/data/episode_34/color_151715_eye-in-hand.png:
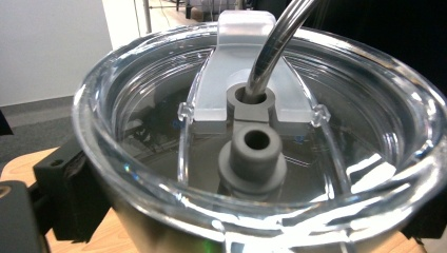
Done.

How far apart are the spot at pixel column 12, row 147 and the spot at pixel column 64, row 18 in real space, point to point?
It comes to 0.77m.
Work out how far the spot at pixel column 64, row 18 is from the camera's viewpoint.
Its depth is about 1.29m.
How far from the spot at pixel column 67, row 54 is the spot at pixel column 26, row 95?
My estimate is 0.37m.
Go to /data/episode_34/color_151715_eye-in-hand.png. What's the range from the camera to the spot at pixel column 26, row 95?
Around 1.42m.
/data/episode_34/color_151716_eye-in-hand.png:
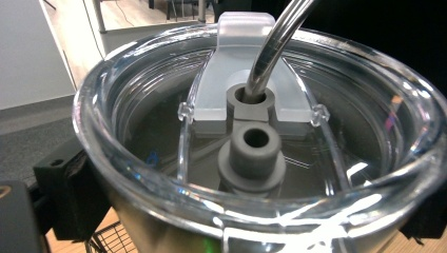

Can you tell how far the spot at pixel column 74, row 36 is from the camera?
The depth is 2.33m.
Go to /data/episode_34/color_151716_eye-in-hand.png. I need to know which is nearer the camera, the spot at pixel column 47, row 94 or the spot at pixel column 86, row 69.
That's the spot at pixel column 47, row 94.
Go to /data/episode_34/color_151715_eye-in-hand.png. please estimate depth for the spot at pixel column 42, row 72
Depth: 1.39m.
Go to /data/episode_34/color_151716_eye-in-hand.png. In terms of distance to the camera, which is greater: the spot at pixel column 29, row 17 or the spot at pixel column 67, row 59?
The spot at pixel column 67, row 59 is further.
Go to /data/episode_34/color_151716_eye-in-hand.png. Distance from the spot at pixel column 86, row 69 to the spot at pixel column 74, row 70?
It comes to 0.08m.
